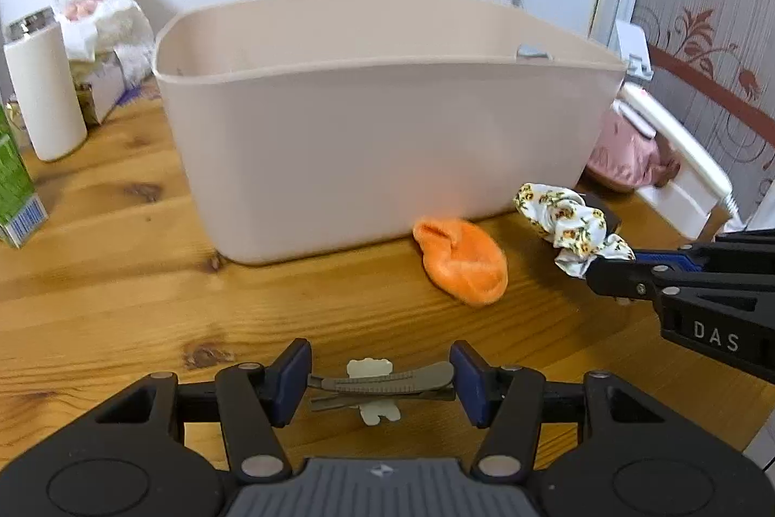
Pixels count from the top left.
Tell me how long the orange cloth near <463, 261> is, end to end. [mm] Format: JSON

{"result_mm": 62}

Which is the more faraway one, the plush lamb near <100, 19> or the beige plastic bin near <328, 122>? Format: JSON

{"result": "plush lamb"}

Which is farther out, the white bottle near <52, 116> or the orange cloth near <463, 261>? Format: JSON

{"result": "white bottle"}

